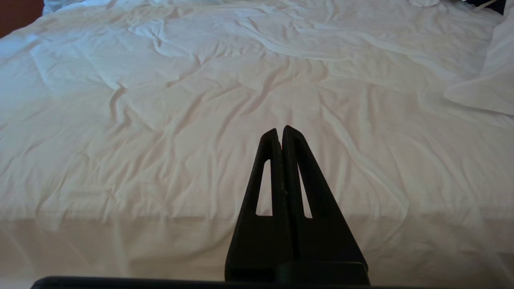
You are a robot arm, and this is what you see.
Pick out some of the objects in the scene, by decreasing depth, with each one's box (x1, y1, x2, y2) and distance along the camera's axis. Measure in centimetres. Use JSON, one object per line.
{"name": "white fabric", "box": [0, 0, 514, 288], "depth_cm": 44.7}
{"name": "white fabric", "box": [444, 7, 514, 115], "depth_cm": 43.3}

